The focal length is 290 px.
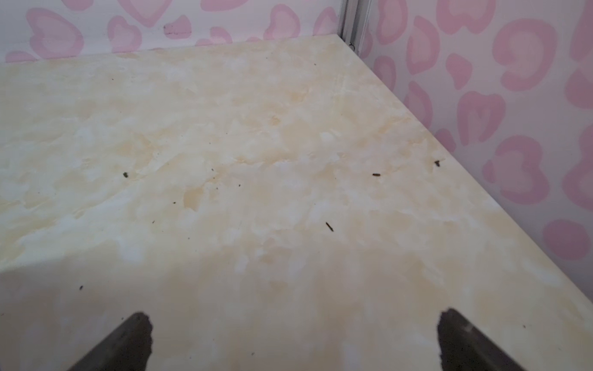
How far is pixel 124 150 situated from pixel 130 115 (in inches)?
1.88

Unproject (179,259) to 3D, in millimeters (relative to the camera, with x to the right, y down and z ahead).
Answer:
(-77, 45, 194)

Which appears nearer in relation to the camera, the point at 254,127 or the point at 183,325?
the point at 183,325

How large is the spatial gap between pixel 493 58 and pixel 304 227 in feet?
0.806

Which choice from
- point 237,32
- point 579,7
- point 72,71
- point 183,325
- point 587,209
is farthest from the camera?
point 237,32

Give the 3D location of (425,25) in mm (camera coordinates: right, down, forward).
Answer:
(157, -183, 343)

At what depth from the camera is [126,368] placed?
8.4cm

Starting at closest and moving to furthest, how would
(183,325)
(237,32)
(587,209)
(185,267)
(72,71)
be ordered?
(183,325) → (185,267) → (587,209) → (72,71) → (237,32)

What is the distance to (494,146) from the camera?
30.0cm

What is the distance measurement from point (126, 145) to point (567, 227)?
0.393m

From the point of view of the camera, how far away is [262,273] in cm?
19.3

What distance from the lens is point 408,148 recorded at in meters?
0.282

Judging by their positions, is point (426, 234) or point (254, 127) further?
point (254, 127)

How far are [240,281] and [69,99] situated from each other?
0.260 metres

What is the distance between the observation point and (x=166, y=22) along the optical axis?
14.86 inches

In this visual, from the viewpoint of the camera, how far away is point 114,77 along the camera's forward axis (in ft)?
1.046

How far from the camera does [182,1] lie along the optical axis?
366mm

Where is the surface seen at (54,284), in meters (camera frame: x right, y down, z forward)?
(-0.146, 0.055, 0.178)

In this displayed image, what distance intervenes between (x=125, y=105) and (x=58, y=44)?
17.1 cm

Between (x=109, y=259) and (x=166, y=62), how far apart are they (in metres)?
0.248

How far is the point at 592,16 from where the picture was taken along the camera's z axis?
0.208 metres

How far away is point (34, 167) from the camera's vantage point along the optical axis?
0.231m
